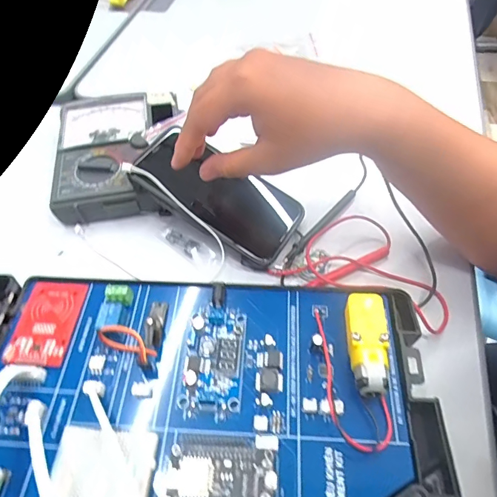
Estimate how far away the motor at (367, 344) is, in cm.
26.2
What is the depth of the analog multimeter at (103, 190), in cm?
42.0
